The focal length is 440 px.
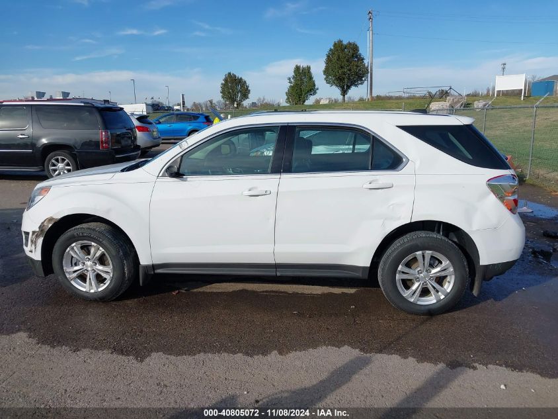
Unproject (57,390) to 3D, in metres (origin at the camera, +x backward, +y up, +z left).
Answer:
(-2.97, -1.21, 1.48)

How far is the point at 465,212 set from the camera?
12.4 feet

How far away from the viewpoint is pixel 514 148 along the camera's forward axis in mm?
16477

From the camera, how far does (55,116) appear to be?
33.6ft

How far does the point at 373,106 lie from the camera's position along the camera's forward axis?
106 ft

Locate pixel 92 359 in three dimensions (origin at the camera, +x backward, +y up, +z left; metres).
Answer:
(-3.35, -1.13, 1.41)

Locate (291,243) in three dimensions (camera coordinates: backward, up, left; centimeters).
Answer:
(-396, -31, -12)

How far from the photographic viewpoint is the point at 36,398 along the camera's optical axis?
9.44ft

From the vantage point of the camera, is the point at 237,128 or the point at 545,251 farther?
the point at 545,251

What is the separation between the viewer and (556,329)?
3766 millimetres

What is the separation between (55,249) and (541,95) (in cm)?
5088

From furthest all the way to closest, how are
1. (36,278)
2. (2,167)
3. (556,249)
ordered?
(2,167) → (556,249) → (36,278)

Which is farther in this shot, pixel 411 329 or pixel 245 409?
pixel 411 329

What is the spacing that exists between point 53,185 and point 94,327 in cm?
145

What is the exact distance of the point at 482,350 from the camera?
136 inches

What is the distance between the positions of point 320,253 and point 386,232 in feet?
1.97

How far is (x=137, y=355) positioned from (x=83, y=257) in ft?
4.29

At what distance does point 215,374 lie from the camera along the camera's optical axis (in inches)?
124

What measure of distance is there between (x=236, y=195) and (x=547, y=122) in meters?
25.8

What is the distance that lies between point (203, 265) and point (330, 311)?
125cm

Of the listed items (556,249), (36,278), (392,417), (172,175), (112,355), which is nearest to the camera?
(392,417)

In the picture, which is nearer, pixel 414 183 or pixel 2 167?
pixel 414 183

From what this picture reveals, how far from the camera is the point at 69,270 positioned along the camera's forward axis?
424cm
